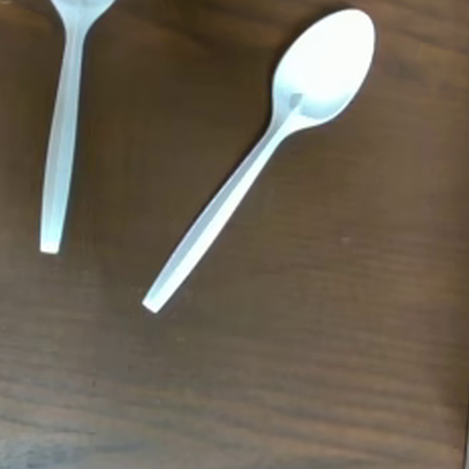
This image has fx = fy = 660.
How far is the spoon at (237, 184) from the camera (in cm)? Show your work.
Actual span: about 16.9 cm
Edge pixels: (147, 305), (365, 14)
Span in pixels = sqrt((365 - 147)^2 + (305 - 14)^2) = 364 px
Distance from the camera = focal length * actual span / span in pixels = 660 * 16.9 / 364 = 30.6 cm
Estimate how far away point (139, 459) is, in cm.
28.7
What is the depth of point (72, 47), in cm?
30.4
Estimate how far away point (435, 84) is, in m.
0.33
